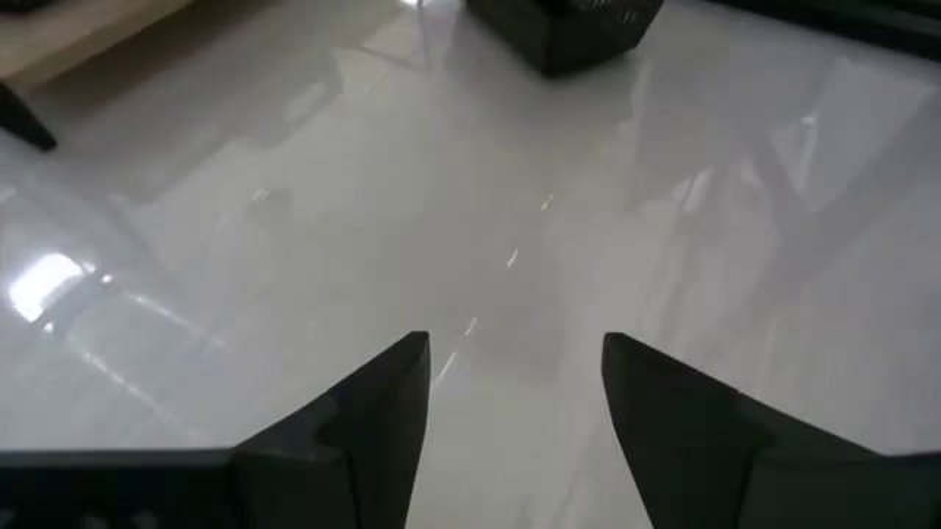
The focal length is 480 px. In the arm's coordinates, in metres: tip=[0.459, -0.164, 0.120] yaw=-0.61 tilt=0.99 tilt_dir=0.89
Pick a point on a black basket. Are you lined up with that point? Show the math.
Black basket: pixel (566, 27)
Where the gripper would land if lowered straight down: (469, 477)
Offset right in the image: about 0.055 m
Offset up in the image: about 0.263 m
Image right, in the arm's axes = (cos(yaw), sin(yaw)) = (cos(-0.61), sin(-0.61)) = (0.820, -0.573)
Image up, in the arm's axes = (-sin(yaw), cos(yaw)) = (0.573, 0.820)
Move = offset right * image right + offset up * image up = 0.055 * (0.820, -0.573) + 0.263 * (0.573, 0.820) = (0.196, 0.184) m
Target = tip + move = (0.459, -0.164) + (0.196, 0.184) = (0.655, 0.020) m
Distance to move = sqrt(0.196^2 + 0.184^2) = 0.269 m
Lined up (within 0.02 m)? 0.269 >= 0.02, so no
